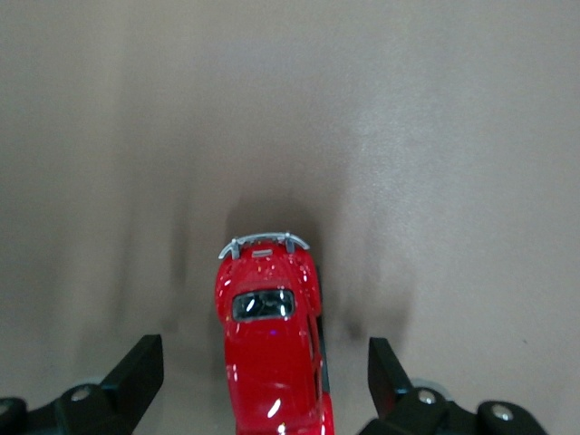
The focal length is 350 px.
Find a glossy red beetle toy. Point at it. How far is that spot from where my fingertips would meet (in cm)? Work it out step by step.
Where the fingertips would meet: at (269, 346), depth ≈ 16.4 cm
Glossy red beetle toy: at (268, 304), depth ≈ 12.9 cm
Forward = object depth - fingertip depth = 12.9 - 16.4 = -3.5 cm
Right of the fingertips ≈ 0.2 cm
Down from the fingertips ≈ -2.8 cm
Distance = sqrt(forward^2 + right^2 + down^2) = sqrt((-3.5)^2 + 0.2^2 + (-2.8)^2) = 4.5 cm
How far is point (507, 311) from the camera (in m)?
0.165
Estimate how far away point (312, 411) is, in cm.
13.2
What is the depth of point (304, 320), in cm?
13.1
